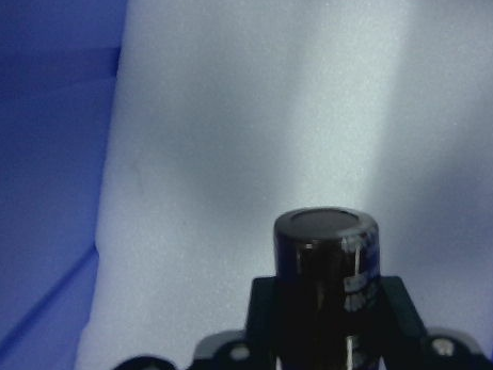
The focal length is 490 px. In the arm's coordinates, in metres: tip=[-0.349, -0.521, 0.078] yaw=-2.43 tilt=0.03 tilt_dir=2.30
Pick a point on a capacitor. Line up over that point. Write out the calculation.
Capacitor: pixel (328, 278)
Spot straight below the gripper: (326, 306)
Error right in the picture ≈ -0.001 m
Error up in the picture ≈ 0.022 m
Picture right, in the arm's axes = (cos(yaw), sin(yaw)) = (cos(-2.43), sin(-2.43)) = (-0.757, -0.653)
Picture up, in the arm's axes = (-sin(yaw), cos(yaw)) = (0.653, -0.757)
Move = error right · picture right + error up · picture up = -0.001 · (-0.757, -0.653) + 0.022 · (0.653, -0.757) = (0.015, -0.016) m
Target = tip + move = (-0.349, -0.521) + (0.015, -0.016) = (-0.334, -0.537) m
Length of the move = √(0.015² + (-0.016)²) = 0.022 m
Lined up before the move (within 0.02 m)? 0.022 ≥ 0.02, so no
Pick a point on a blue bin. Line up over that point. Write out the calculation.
Blue bin: pixel (31, 82)
Spot straight below the gripper: (326, 306)
Error right in the picture ≈ -0.090 m
Error up in the picture ≈ 0.073 m
Picture right, in the arm's axes = (cos(yaw), sin(yaw)) = (cos(-2.43), sin(-2.43)) = (-0.757, -0.653)
Picture up, in the arm's axes = (-sin(yaw), cos(yaw)) = (0.653, -0.757)
Move = error right · picture right + error up · picture up = -0.090 · (-0.757, -0.653) + 0.073 · (0.653, -0.757) = (0.116, 0.004) m
Target = tip + move = (-0.349, -0.521) + (0.116, 0.004) = (-0.233, -0.517) m
Length of the move = √(0.116² + 0.004²) = 0.116 m
Lined up before the move (within 0.02 m)? 0.116 ≥ 0.02, so no
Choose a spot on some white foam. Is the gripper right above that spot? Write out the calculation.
White foam: pixel (298, 62)
Spot straight below the gripper: (326, 306)
Error right in the picture ≈ -0.007 m
Error up in the picture ≈ 0.079 m
Picture right, in the arm's axes = (cos(yaw), sin(yaw)) = (cos(-2.43), sin(-2.43)) = (-0.757, -0.653)
Picture up, in the arm's axes = (-sin(yaw), cos(yaw)) = (0.653, -0.757)
Move = error right · picture right + error up · picture up = -0.007 · (-0.757, -0.653) + 0.079 · (0.653, -0.757) = (0.057, -0.055) m
Target = tip + move = (-0.349, -0.521) + (0.057, -0.055) = (-0.292, -0.576) m
Length of the move = √(0.057² + (-0.055)²) = 0.079 m
Lined up (within 0.02 m)? 0.079 ≥ 0.02, so no
